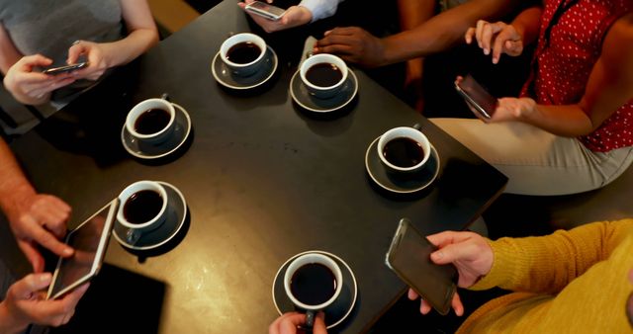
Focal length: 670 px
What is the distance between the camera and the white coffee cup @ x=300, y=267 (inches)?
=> I'd estimate 45.0in.
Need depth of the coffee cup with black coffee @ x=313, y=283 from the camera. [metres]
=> I'd say 1.132m.
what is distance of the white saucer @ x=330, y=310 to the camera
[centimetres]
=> 111.1cm, roughly.
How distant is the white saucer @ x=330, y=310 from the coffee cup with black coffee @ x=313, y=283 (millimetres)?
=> roughly 56mm
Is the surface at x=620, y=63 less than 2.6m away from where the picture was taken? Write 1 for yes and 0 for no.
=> 1
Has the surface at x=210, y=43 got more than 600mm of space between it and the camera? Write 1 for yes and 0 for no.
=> 1
